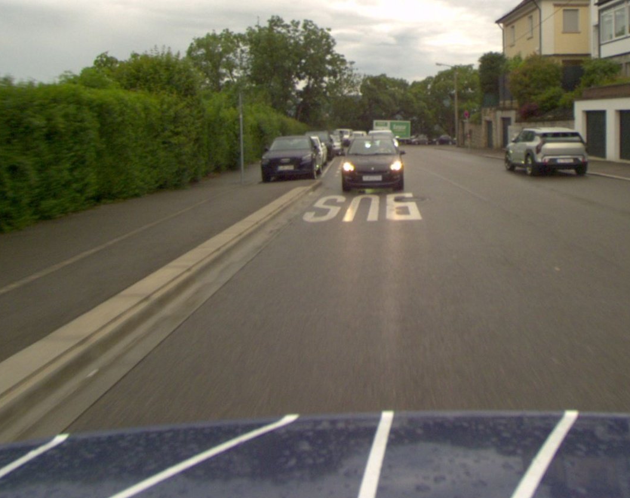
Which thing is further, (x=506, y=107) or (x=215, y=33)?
(x=215, y=33)

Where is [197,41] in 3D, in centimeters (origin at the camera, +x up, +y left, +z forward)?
(2419, 1340, 6242)

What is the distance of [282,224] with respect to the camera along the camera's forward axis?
10378 millimetres

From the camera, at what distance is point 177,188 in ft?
53.7

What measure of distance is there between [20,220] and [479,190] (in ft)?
33.5

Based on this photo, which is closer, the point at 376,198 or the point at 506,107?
the point at 376,198

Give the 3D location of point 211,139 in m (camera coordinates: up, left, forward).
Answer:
(4.02, 3.63, 19.92)

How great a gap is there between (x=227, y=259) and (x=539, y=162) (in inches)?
480

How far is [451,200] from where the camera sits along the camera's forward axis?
12589 mm

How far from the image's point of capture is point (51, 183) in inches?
387

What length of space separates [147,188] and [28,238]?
4823 mm

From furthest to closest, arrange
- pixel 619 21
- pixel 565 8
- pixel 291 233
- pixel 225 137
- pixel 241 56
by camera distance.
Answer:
pixel 241 56 → pixel 565 8 → pixel 619 21 → pixel 225 137 → pixel 291 233

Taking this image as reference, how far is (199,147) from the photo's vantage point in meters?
18.1

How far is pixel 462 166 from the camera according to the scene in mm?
22561

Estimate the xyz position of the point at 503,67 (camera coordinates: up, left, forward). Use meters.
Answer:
(12.57, -13.31, 35.26)

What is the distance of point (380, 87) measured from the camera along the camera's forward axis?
2959 inches

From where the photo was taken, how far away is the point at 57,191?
32.9 ft

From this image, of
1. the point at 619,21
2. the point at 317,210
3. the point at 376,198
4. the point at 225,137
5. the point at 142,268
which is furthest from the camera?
the point at 619,21

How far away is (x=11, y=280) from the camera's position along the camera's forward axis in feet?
21.7

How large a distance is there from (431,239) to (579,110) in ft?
60.8

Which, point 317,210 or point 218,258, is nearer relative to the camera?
point 218,258

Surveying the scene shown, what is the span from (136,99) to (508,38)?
1780 inches

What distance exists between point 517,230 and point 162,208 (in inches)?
296
